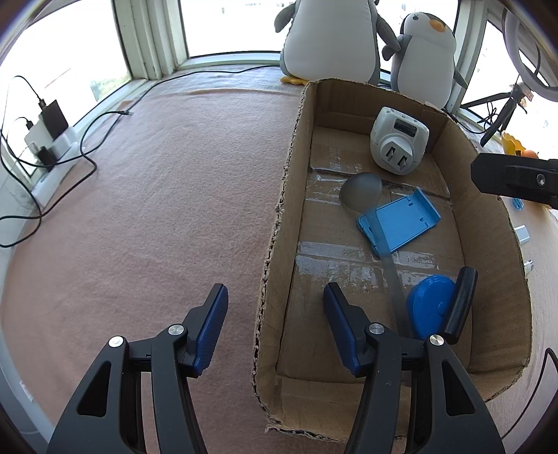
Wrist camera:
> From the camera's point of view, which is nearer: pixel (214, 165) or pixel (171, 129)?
pixel (214, 165)
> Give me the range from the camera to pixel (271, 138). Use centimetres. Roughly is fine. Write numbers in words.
twenty-one centimetres
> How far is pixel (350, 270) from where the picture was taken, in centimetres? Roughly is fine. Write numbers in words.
thirteen centimetres
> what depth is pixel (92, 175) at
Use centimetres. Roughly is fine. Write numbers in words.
twenty centimetres
